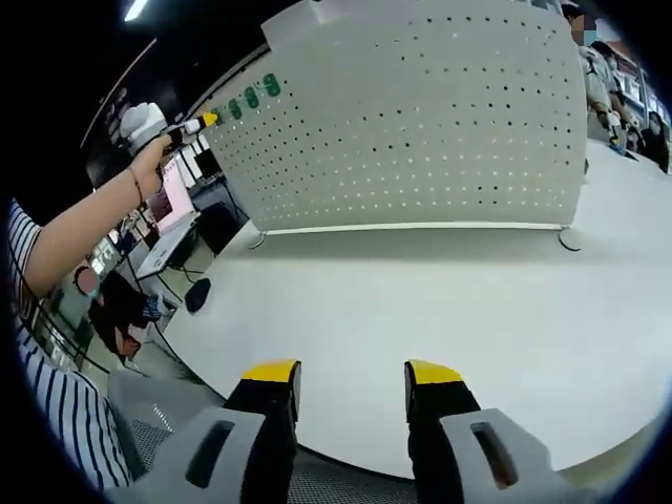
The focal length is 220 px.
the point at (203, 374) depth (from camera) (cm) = 28.3
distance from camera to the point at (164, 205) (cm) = 62.6
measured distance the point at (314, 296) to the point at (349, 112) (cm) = 28.7
